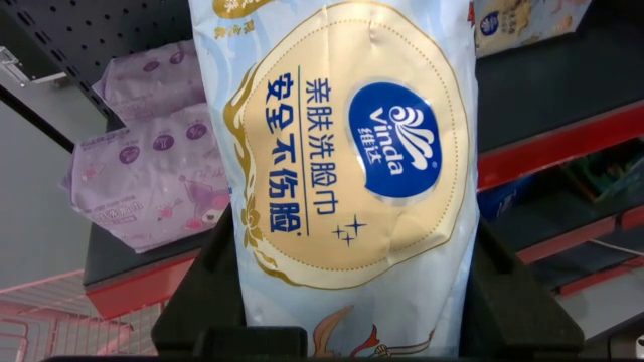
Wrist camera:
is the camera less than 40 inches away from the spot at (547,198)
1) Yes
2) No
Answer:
1
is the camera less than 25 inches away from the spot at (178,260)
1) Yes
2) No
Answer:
1
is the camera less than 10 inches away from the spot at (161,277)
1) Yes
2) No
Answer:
2
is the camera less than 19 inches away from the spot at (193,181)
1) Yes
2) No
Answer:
1
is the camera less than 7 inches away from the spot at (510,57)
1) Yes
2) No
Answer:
2
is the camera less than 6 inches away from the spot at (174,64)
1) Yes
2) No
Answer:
2
